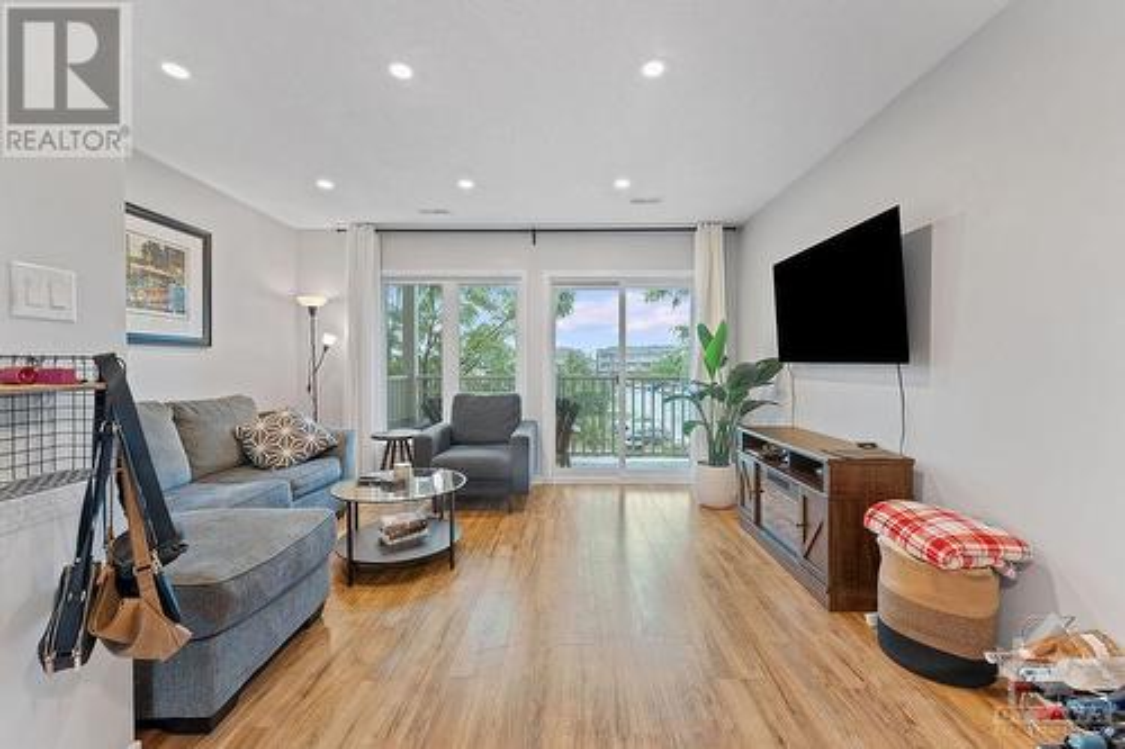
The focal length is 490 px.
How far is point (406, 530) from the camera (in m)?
3.000
